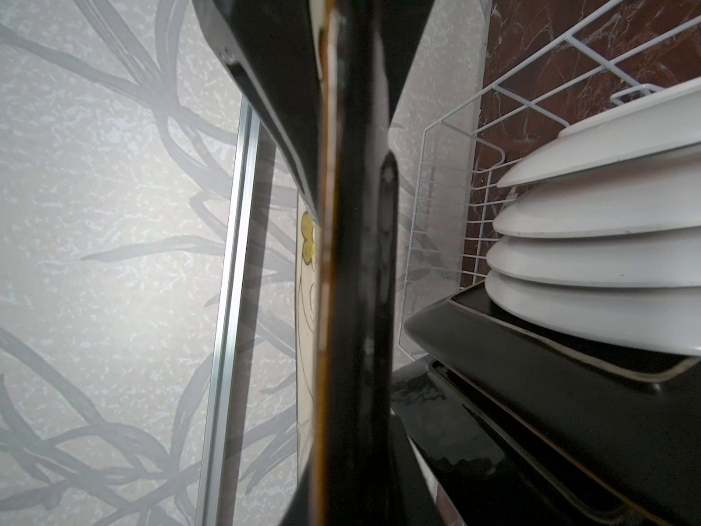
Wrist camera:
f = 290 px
* **depth reading for pixel (104, 66):** 0.441 m
* **pixel (288, 112)-pixel (190, 317) closer to camera:** Pixel (288, 112)
* **lens-to-pixel (614, 217) distance:** 0.122 m
* **farther from lens, pixel (25, 21) or pixel (696, 110):** Pixel (25, 21)
* **dist pixel (288, 112) to pixel (25, 21):** 0.597 m
* **sensor-to-pixel (436, 200) distance:** 0.554 m
* **distance pixel (190, 317) to pixel (104, 66):** 0.361 m
